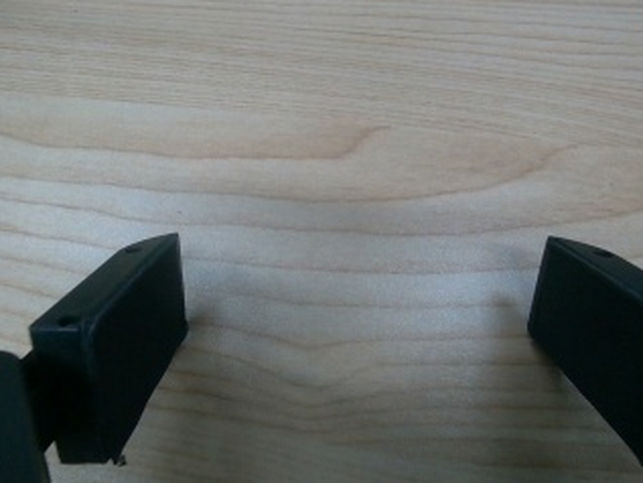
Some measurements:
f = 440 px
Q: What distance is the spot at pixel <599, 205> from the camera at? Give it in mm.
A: 122mm
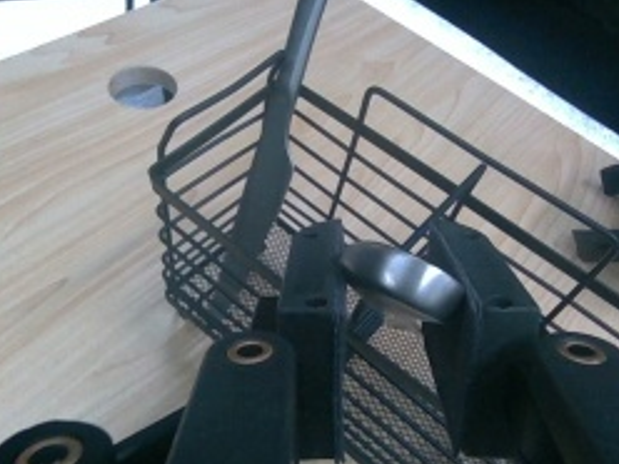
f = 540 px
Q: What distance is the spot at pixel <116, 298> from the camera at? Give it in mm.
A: 308mm
